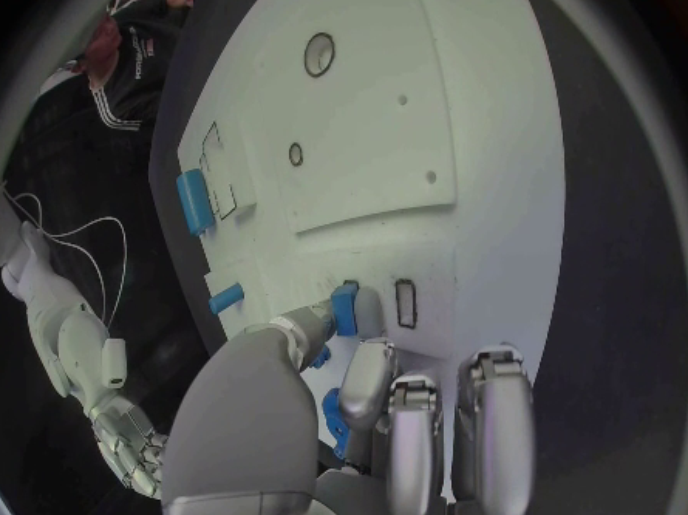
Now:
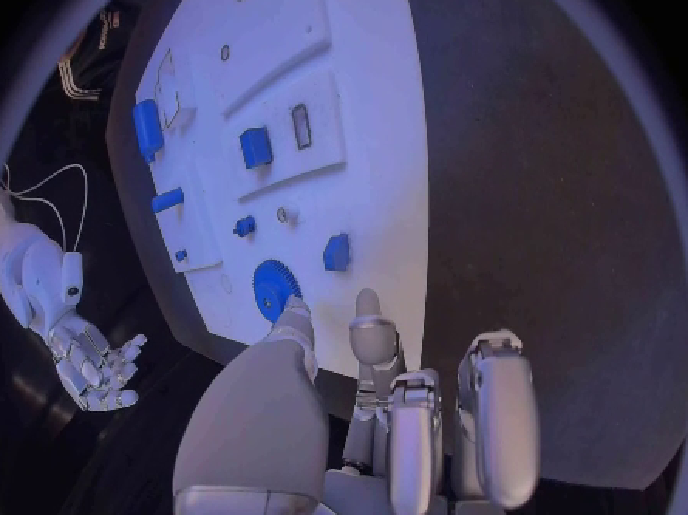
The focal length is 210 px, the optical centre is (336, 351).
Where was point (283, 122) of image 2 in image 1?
[382, 287]
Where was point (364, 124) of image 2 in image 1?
[479, 322]
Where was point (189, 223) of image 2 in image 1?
[249, 319]
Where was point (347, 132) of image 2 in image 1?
[458, 323]
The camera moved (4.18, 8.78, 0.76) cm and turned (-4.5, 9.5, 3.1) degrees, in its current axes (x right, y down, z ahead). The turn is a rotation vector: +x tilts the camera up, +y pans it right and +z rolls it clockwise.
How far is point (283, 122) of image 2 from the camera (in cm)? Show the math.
Match in image 1: (382, 287)
Lens distortion: too large to triangulate
Depth ~ 11.0 cm
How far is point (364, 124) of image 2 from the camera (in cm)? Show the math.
Match in image 1: (479, 322)
Lens distortion: too large to triangulate
Depth ~ 10.0 cm
